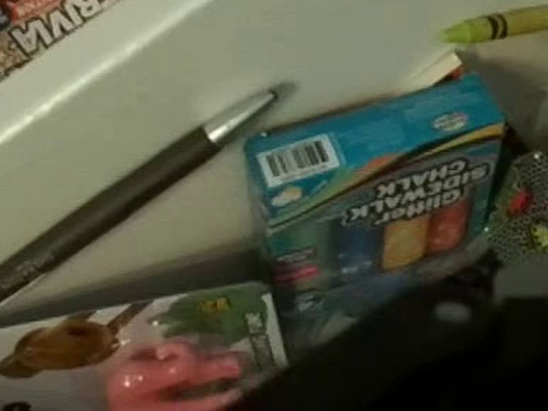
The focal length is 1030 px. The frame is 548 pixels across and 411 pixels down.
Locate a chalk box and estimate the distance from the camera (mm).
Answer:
[381, 186], 351 mm

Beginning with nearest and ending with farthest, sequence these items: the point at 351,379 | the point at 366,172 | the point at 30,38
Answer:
1. the point at 351,379
2. the point at 366,172
3. the point at 30,38

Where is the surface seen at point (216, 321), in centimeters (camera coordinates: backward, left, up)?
(-37.6, 1.9, -4.1)

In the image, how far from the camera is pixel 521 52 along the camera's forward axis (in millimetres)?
374

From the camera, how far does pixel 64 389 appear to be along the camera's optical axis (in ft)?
1.302

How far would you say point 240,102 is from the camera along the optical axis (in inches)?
13.11

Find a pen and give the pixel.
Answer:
(106,214)

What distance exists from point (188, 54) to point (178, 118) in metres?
0.027

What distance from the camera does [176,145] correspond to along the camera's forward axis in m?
0.335

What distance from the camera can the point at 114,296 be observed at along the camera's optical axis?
0.382 metres

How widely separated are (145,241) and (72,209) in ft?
0.106

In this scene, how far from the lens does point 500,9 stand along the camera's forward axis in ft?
1.143

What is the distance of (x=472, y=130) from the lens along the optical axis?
1.128 ft

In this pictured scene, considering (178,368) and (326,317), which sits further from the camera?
(326,317)

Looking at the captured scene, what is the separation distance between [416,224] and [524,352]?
260 millimetres

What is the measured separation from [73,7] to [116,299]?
0.181m

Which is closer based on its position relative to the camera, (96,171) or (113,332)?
(96,171)

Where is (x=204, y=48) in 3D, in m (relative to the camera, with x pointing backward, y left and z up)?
(-0.311, 0.020, 0.047)

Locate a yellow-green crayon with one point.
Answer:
(507,24)

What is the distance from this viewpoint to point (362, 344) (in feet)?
0.377
